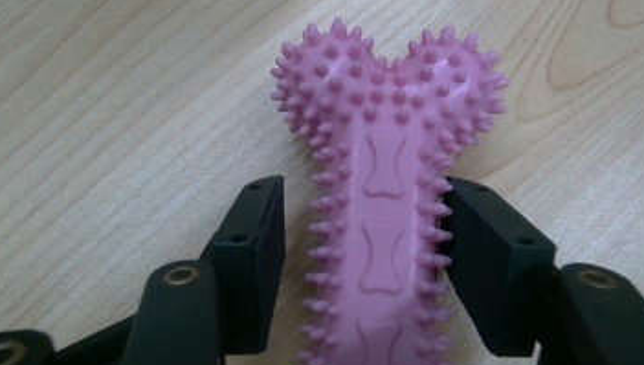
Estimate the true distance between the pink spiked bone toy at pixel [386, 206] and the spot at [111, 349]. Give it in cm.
5.2 centimeters

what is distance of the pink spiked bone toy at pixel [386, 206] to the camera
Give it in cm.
7.5 centimeters

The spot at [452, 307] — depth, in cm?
9.7 centimeters

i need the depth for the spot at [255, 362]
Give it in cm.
10.9 centimeters

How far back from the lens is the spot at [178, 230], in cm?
11.8 centimeters

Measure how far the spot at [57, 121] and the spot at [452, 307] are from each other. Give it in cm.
13.0 centimeters

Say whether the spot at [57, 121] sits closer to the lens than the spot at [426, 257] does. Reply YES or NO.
NO

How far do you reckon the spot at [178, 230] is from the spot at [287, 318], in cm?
4.1 centimeters

